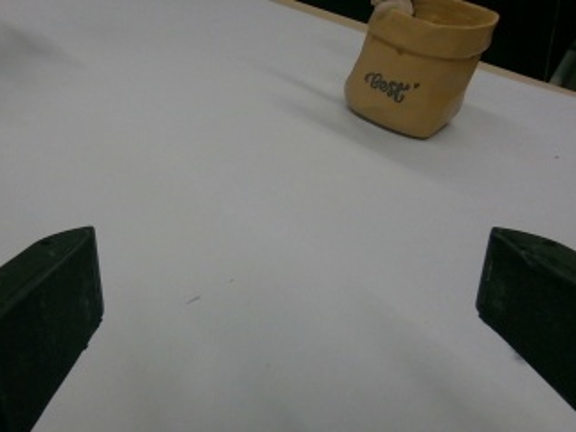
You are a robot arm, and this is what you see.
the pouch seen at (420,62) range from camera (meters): 0.253
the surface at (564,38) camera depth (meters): 1.550
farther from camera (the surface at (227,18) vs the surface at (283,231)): surface at (227,18)
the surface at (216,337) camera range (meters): 0.153
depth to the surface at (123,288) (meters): 0.164
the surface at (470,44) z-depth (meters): 0.244
